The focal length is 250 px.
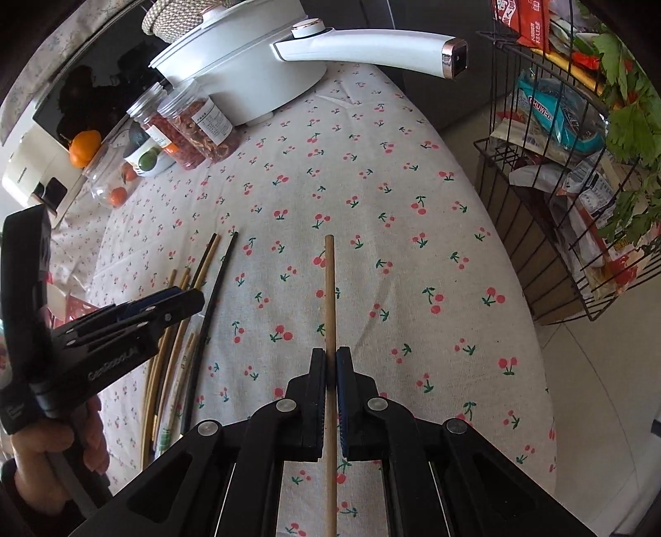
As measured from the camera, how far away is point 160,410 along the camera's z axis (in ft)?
0.612

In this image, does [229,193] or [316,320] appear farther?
[229,193]

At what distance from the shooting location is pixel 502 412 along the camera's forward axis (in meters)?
0.115

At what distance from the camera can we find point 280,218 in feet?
0.719

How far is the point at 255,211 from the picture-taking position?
0.233 meters

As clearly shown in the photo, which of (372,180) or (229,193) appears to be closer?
(372,180)

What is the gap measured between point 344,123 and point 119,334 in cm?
28.3

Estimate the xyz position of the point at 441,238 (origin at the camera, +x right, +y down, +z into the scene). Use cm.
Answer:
(7.7, -3.7, 16.7)

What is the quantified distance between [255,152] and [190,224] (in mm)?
118

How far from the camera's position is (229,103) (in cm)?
24.0

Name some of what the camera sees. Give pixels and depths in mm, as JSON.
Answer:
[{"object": "single wooden chopstick", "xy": [329, 289], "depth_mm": 139}]

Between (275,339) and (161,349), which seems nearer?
(275,339)

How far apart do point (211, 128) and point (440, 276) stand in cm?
30.0

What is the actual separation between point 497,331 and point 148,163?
1.467 feet

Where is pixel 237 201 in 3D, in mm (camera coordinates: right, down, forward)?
(-101, -95, 246)

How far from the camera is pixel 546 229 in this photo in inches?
9.09

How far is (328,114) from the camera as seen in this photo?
0.254m

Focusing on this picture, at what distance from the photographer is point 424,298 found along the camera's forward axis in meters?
0.158
